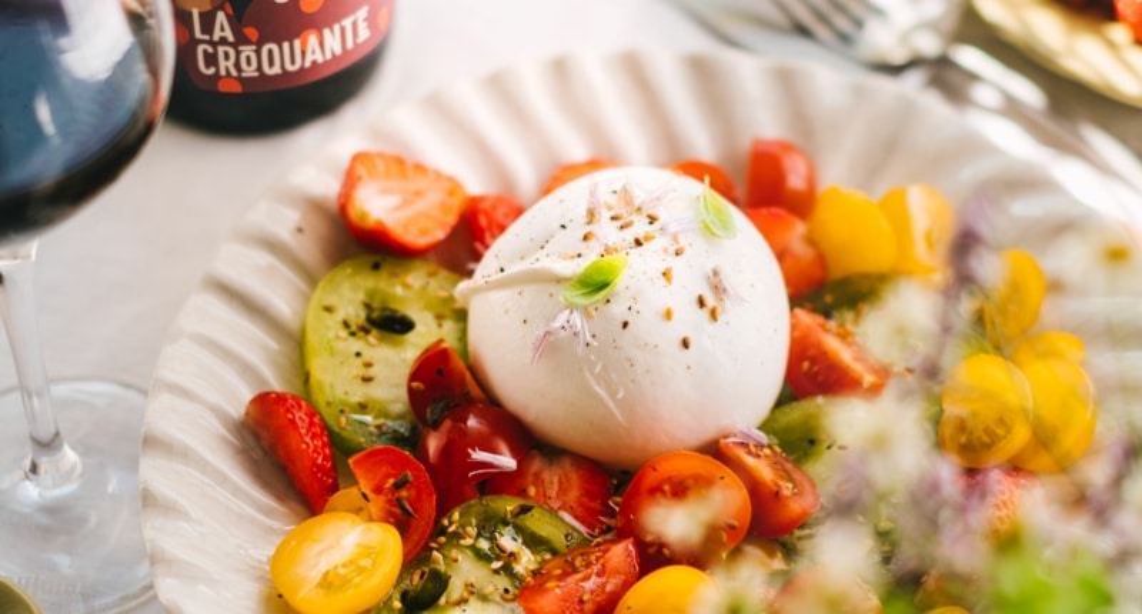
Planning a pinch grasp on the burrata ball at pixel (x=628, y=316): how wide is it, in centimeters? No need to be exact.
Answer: 8 centimeters
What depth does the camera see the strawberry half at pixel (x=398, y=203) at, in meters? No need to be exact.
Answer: 0.53 meters
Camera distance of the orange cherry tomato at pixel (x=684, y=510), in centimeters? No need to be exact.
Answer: 46 centimeters
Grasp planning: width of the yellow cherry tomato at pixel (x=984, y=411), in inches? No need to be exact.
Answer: 1 inch
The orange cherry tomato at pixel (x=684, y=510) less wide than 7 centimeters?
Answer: Yes
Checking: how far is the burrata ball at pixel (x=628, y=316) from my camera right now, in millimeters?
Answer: 476 millimeters
